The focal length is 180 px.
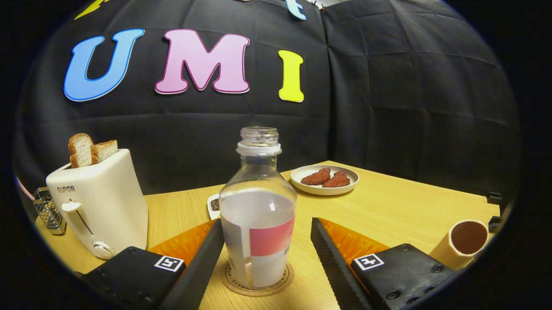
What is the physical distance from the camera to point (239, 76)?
59.5cm

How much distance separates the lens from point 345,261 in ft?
0.251

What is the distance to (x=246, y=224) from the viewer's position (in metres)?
0.110

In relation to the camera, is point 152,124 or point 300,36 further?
point 300,36

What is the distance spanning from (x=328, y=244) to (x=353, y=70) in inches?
45.05

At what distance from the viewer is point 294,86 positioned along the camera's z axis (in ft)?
2.603

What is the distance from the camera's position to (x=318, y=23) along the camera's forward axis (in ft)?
2.893

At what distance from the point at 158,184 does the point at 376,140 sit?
1071mm

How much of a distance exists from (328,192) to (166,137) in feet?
1.643

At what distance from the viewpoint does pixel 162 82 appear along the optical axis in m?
0.418

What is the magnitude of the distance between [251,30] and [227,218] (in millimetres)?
831

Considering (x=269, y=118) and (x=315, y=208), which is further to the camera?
(x=269, y=118)

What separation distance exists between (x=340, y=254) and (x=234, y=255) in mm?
90

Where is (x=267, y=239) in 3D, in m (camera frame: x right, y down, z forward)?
(-0.006, 0.069, 0.112)

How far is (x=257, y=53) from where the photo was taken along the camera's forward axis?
0.624 meters

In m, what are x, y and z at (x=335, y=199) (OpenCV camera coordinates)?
(0.151, 0.130, 0.412)

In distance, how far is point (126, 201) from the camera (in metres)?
0.173

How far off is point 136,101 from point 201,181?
14.81 inches

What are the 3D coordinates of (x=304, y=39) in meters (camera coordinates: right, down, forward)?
(0.174, -0.775, 0.804)

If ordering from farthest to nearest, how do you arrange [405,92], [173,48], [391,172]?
[391,172] → [405,92] → [173,48]

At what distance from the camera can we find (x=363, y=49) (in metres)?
0.819

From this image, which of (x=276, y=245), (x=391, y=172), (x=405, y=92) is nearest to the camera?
(x=276, y=245)

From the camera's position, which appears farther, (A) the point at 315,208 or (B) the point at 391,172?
(B) the point at 391,172
